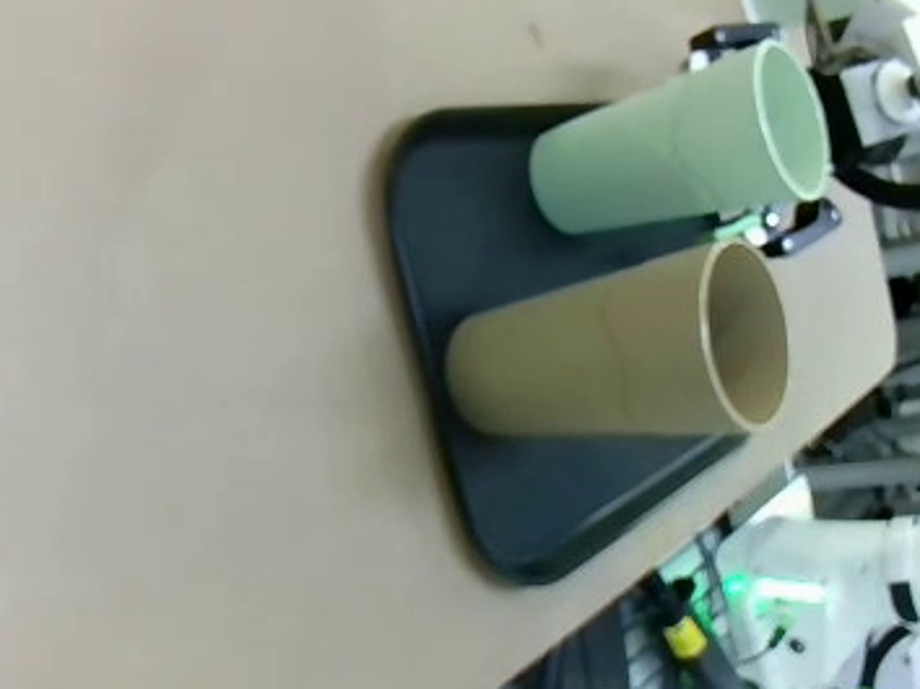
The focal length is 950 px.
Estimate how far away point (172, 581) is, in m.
0.358
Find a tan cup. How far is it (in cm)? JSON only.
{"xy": [669, 347], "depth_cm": 38.4}
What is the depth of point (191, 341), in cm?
37.8
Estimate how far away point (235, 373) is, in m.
0.393
